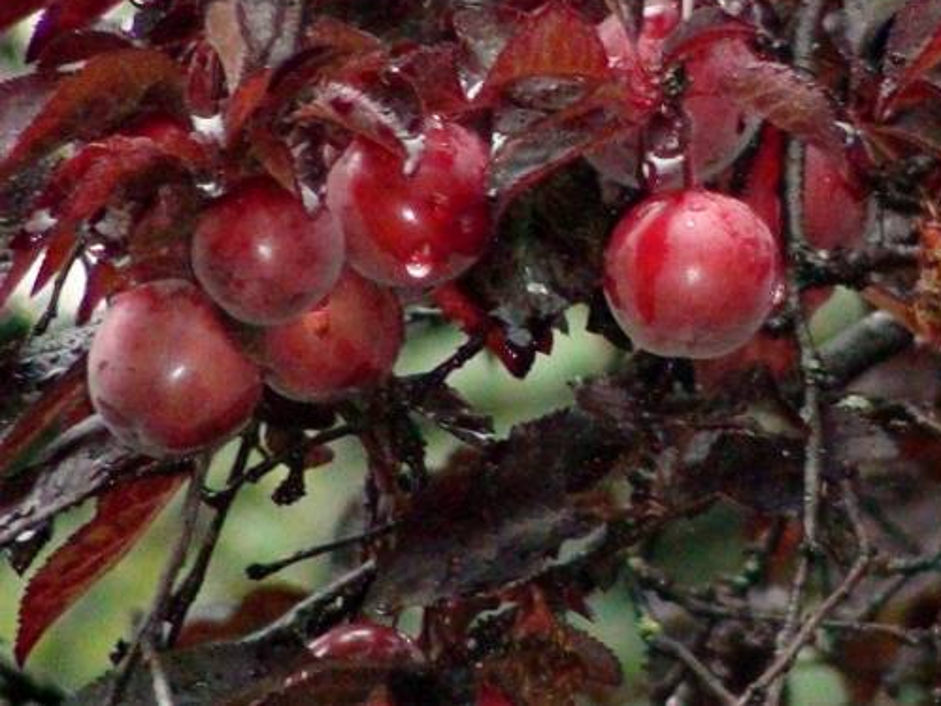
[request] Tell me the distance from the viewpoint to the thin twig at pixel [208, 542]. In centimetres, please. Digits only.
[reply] 54.0
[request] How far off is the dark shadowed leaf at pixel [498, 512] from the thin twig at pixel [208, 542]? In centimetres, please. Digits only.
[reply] 6.4
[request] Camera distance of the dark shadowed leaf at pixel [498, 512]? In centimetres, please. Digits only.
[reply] 50.2
